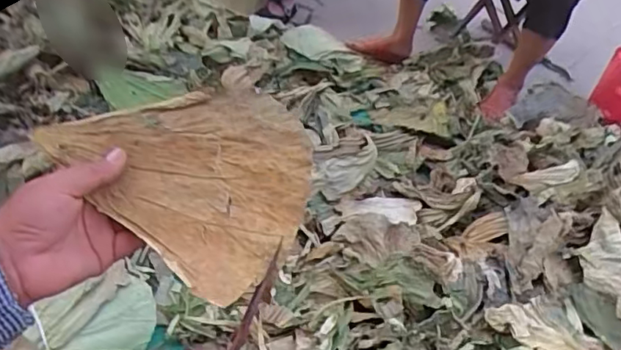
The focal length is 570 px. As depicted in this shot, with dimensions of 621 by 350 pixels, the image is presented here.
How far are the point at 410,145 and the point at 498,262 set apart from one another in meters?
0.460

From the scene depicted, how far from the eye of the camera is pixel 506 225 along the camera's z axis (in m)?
1.178

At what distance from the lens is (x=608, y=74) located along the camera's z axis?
163.6 centimetres

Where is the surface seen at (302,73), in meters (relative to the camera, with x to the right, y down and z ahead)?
(-0.029, -0.344, 1.942)

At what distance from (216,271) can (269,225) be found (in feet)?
0.198

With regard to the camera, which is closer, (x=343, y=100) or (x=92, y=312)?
(x=92, y=312)

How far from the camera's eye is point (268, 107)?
1.726 feet

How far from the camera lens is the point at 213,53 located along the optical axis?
2031 mm

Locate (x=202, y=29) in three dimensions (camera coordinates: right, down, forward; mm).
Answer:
(-425, -576, 2250)

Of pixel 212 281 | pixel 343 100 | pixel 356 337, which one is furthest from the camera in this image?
pixel 343 100

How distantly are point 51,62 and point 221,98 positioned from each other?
145.1cm

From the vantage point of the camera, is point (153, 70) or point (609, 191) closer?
point (609, 191)

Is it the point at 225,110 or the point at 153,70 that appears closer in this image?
the point at 225,110

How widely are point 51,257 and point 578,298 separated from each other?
106.9 centimetres

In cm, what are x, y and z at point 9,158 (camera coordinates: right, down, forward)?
(-72.6, -4.0, 137.3)

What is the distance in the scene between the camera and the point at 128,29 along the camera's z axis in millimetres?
2182

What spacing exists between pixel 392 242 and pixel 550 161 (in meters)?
0.464

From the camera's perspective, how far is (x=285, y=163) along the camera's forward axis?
49.5cm

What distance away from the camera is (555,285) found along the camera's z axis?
116.7 centimetres

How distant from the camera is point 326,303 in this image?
3.486ft

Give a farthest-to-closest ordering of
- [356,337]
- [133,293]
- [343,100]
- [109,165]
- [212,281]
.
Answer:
[343,100] → [133,293] → [356,337] → [109,165] → [212,281]

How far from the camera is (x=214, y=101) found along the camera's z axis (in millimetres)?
520

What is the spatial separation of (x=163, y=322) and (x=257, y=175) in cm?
72.4
